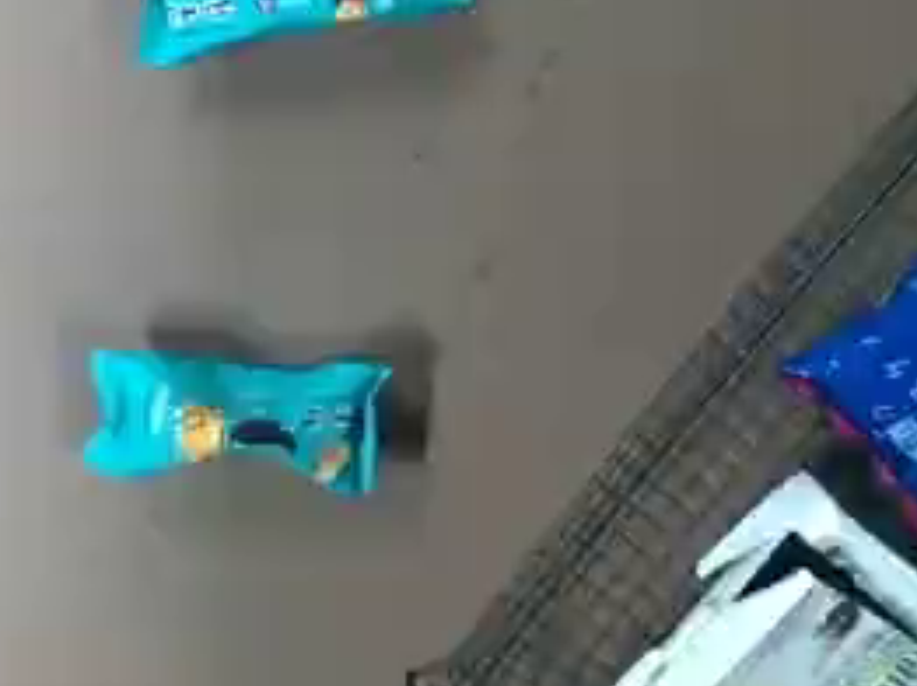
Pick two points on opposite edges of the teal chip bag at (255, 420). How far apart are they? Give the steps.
Actual size: about 11.1 cm
Opposite edges: (98, 409), (374, 429)
Size in pixels = sqrt((374 - 98)^2 + (429 - 409)^2) = 277 px
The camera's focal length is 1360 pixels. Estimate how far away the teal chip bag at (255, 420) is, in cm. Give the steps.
Depth = focal length * actual size / size in pixels = 1360 * 11.1 / 277 = 54.5 cm
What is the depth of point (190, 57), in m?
0.532
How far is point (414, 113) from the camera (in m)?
0.559
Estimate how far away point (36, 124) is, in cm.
56.3
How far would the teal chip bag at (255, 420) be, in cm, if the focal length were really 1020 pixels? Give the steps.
Depth = focal length * actual size / size in pixels = 1020 * 11.1 / 277 = 40.9 cm
